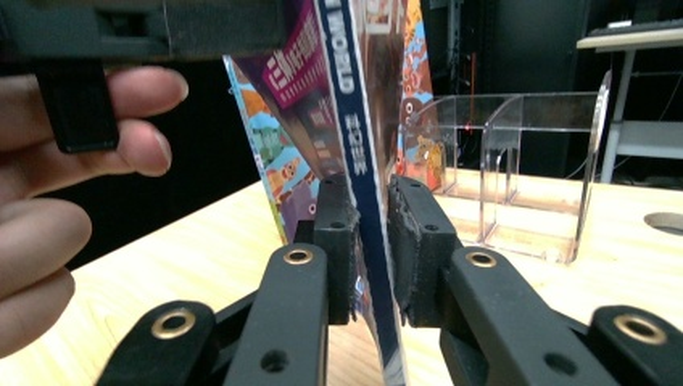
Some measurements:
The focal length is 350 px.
The actual distance between the book located at (347,121) and the spot at pixel (356,336) is close to 232 mm.
The actual distance between the spot at pixel (426,143) and the spot at pixel (658,227) is close to 252 mm.
The actual distance between the spot at pixel (600,123) and the spot at pixel (612,79) is close to 1593 mm.
The actual distance between the spot at pixel (505,140) and the spot at pixel (63,58) is close to 363 mm.
The depth of the book located at (347,121) is 70 mm.
The camera is separated from the spot at pixel (356,336) by 266 mm.
The spot at pixel (658,227) appears at a camera distance of 341 mm.
The distance from the camera to the spot at pixel (612,79) minus the distance to the spot at pixel (63,58) comes out to 1374 mm.
